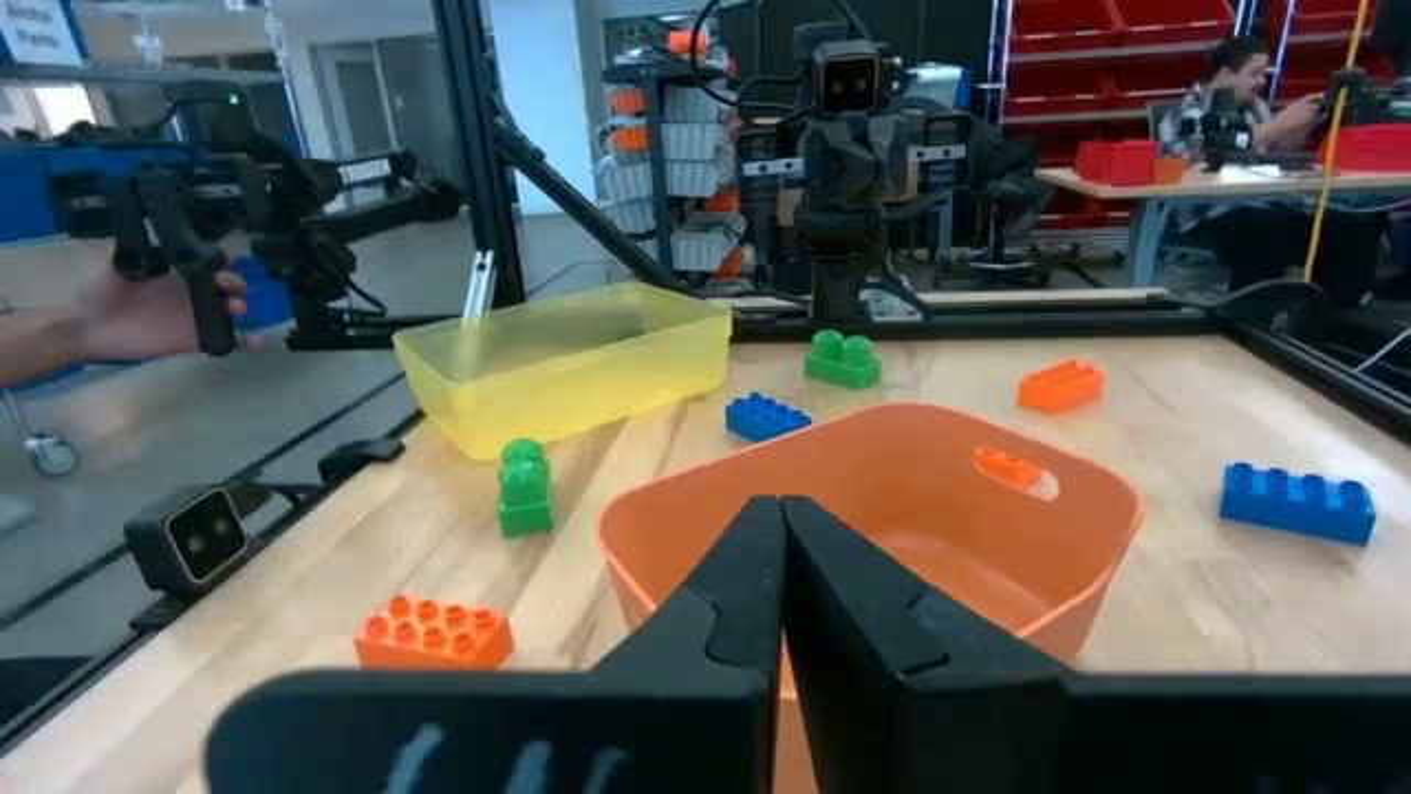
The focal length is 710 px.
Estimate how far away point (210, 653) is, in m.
0.348
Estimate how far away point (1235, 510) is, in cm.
39.2
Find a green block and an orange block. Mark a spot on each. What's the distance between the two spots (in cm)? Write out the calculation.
Green block: at (841, 362), depth ~ 62.3 cm
Orange block: at (428, 636), depth ~ 32.3 cm
Gap across the image ~ 28.2 cm
Depth gap = 62.3 - 32.3 = 30.0 cm
Total distance = sqrt(gap across the image**2 + depth gap**2) = sqrt(28.2**2 + 30.0**2) = 41.2 cm
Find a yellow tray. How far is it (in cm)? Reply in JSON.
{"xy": [536, 371], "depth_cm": 52.5}
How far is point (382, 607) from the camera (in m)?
0.373
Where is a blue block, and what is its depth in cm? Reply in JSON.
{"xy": [1319, 508], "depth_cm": 36.9}
